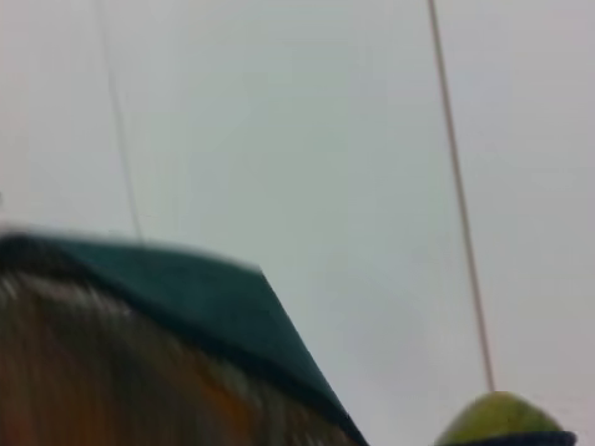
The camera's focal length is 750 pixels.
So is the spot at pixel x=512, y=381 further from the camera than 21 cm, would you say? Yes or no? yes
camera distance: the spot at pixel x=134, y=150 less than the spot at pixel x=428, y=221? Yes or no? no
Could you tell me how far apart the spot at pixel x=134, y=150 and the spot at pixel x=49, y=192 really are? around 18.0 cm
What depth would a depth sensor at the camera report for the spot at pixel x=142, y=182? around 72.2 cm
